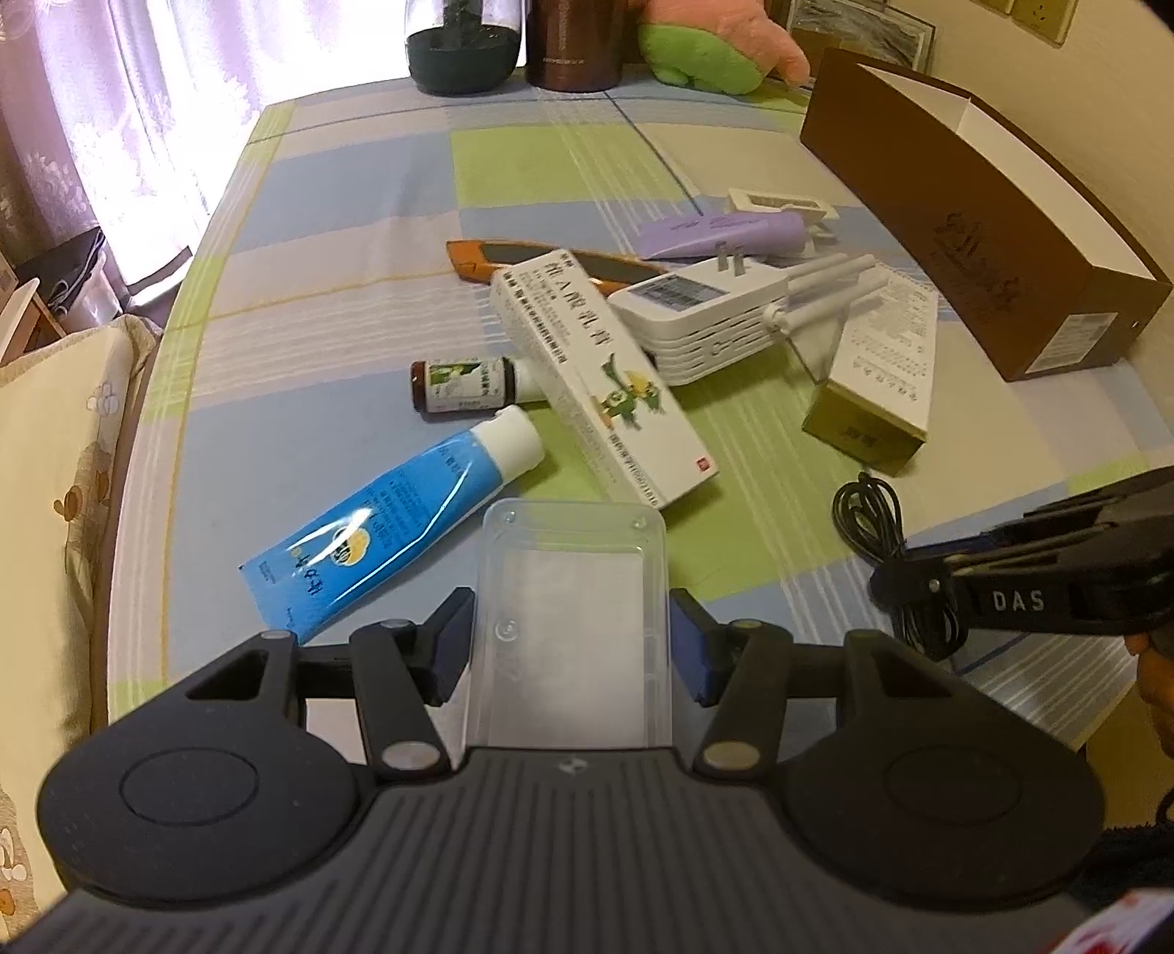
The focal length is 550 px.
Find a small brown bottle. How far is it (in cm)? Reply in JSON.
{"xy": [459, 386], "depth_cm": 24.1}
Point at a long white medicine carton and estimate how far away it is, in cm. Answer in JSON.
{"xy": [595, 375], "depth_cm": 22.5}
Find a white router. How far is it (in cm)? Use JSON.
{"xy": [705, 316], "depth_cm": 23.6}
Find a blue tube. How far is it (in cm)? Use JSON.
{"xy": [397, 529], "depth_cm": 21.1}
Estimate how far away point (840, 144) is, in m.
0.412
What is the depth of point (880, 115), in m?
0.343
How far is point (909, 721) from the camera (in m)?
0.059
